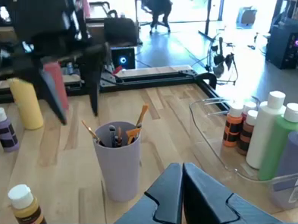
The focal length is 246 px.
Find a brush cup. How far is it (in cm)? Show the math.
Pixel: (118, 161)
Endpoints: (98, 161), (139, 161)
Apparent size = 139 - 98 = 41 px
Real size ≈ 6.5 cm
Distance = focal length × real size / apparent size = 246 × 6.5 / 41 = 39.0 cm
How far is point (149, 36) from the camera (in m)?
4.35
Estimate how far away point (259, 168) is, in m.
0.51
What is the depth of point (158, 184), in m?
0.08
